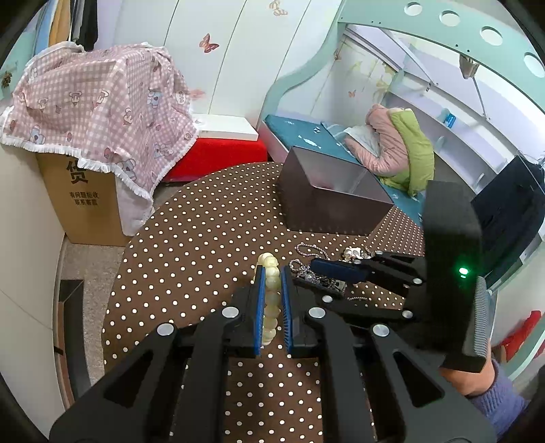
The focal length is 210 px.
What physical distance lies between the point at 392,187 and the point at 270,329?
4.774 ft

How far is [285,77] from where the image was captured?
4.025ft

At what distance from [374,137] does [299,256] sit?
4.653 ft

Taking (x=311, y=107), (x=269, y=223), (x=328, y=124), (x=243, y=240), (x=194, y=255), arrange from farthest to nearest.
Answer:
(x=328, y=124) → (x=311, y=107) → (x=269, y=223) → (x=243, y=240) → (x=194, y=255)

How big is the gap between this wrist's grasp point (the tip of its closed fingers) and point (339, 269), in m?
0.084

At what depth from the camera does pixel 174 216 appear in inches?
8.37

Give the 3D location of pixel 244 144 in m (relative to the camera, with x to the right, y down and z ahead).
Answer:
(-0.166, -0.443, 1.181)

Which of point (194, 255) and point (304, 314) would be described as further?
point (194, 255)

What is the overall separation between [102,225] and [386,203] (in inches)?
39.84

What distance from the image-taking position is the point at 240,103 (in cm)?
130.0

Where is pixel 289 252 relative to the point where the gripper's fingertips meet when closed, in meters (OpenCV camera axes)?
(0.019, 0.002, 0.100)

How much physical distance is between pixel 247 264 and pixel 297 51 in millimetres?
1518

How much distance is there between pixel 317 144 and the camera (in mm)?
1298

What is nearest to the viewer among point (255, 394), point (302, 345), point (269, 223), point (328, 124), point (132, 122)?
point (302, 345)

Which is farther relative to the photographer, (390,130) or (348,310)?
(390,130)

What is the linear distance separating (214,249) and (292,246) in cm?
8.9

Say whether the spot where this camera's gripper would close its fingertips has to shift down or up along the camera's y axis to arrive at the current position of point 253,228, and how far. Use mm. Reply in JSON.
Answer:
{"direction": "up", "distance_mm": 25}

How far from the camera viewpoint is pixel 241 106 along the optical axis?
4.344 feet

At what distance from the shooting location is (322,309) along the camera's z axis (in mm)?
80

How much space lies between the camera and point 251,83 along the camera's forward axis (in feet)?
3.963

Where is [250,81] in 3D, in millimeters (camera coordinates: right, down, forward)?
(-149, -936, 1193)

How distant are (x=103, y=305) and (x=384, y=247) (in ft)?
3.246

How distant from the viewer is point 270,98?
1.325m

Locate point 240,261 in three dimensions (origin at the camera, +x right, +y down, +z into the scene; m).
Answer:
(-0.031, 0.041, 0.203)

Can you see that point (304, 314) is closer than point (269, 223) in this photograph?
Yes

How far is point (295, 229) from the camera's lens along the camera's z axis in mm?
255

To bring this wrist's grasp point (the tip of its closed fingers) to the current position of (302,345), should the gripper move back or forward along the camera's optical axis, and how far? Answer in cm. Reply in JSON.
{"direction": "back", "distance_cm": 6.5}
